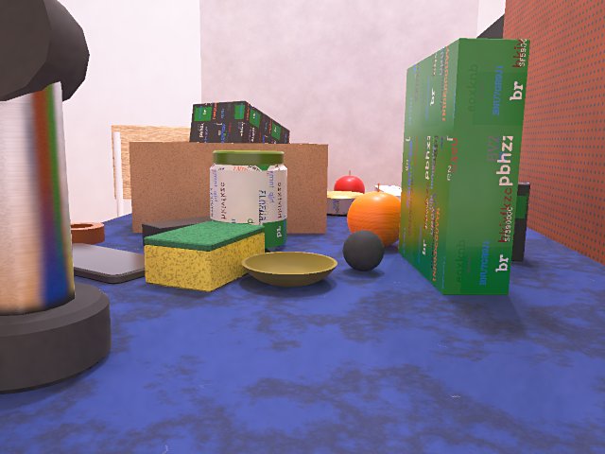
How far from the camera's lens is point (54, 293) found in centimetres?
26.1

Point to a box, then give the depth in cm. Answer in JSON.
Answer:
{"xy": [234, 124], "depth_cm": 75.7}

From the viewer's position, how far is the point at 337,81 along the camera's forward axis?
120.7 cm

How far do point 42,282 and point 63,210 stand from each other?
1.53 inches

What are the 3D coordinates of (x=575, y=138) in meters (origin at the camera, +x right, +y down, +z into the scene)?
(0.360, -0.117, 0.658)

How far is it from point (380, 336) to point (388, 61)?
995mm

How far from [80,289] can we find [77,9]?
3.24 meters

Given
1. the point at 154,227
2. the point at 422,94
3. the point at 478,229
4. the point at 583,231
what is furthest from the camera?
the point at 583,231

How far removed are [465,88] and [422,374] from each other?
22.5cm

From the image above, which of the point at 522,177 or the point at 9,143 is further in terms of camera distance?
the point at 522,177

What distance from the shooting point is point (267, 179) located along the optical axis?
0.54 meters

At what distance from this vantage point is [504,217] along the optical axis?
1.313 ft

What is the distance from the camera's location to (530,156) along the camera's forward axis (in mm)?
820

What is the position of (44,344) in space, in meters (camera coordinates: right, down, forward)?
(-0.125, 0.057, 0.243)

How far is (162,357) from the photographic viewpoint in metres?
0.28

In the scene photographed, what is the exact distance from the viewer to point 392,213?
56.4 cm

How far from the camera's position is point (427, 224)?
45.3cm

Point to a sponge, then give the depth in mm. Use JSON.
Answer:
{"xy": [201, 254], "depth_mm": 403}
